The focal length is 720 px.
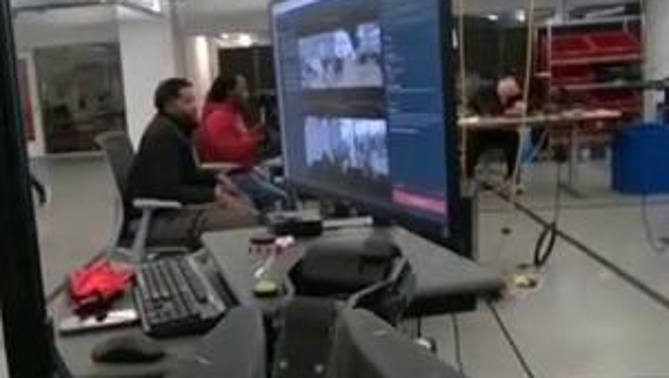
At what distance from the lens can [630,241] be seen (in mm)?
5521

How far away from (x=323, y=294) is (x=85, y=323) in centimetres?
92.3

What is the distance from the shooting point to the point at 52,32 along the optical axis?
18.127ft

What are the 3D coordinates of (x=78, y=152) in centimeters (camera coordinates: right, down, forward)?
(-212.0, -30.5, 577.1)

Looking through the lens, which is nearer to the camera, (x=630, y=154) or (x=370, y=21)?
(x=370, y=21)

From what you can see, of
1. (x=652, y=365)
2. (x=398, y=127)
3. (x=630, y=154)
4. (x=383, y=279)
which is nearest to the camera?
(x=383, y=279)

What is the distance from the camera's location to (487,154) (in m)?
6.243

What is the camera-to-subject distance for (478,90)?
6.027m

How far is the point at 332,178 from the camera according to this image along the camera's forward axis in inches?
56.33

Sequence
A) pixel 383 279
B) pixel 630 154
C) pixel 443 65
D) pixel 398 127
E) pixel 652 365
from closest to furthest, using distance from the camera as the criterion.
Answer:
1. pixel 383 279
2. pixel 443 65
3. pixel 398 127
4. pixel 652 365
5. pixel 630 154

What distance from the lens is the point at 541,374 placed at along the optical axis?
3.406 metres

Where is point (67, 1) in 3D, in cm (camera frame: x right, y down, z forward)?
(-210.1, -148.0, 549.6)

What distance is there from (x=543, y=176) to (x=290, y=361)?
658.1 cm

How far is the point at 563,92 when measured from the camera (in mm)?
6255

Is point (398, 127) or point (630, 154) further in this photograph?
point (630, 154)

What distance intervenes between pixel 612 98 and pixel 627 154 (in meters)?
0.525

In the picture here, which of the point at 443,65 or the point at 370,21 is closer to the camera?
the point at 443,65

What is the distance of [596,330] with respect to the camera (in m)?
3.910

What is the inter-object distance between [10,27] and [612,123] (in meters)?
6.442

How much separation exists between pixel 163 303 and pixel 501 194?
551.0 centimetres

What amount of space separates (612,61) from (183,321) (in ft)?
18.720

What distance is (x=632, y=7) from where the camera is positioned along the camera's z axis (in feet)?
20.419

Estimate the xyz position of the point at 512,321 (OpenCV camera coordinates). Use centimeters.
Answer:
(94.2, 72.1, 406.6)
